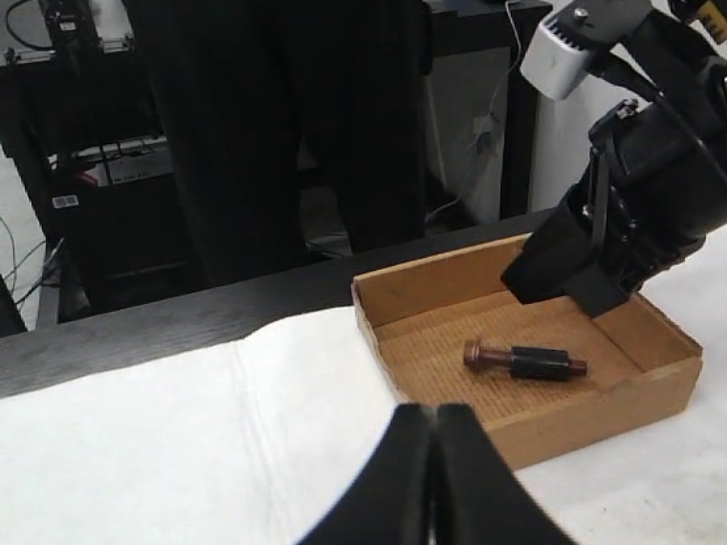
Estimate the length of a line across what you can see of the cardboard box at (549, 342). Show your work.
True span ≈ 16.8 cm
Edge pixels: (393, 384), (661, 313)
Span in the image = sqrt((661 - 393)^2 + (384 - 313)^2) = 277 px
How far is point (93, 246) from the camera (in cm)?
154.4
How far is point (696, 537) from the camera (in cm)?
30.7
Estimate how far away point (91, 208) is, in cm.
148.7
